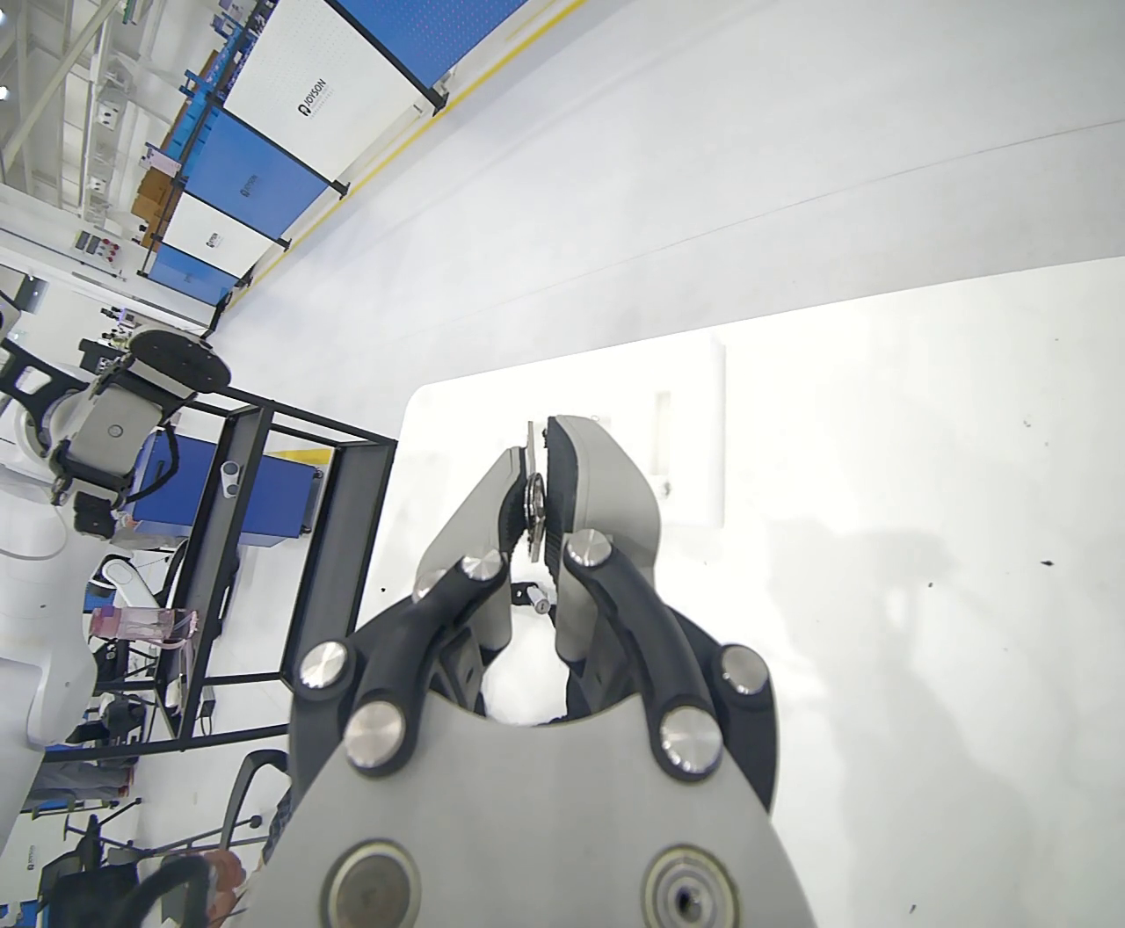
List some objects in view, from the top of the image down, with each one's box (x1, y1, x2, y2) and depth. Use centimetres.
1. white partition panel: [225, 0, 420, 179], 242.4 cm
2. blue partition panel: [338, 0, 525, 87], 212.7 cm
3. blue partition panel: [186, 111, 328, 239], 312.9 cm
4. brown cardboard box: [137, 169, 172, 203], 328.4 cm
5. white partition panel: [163, 194, 272, 277], 370.4 cm
6. blue partition panel: [148, 244, 237, 306], 426.9 cm
7. black metal frame: [45, 388, 396, 763], 117.9 cm

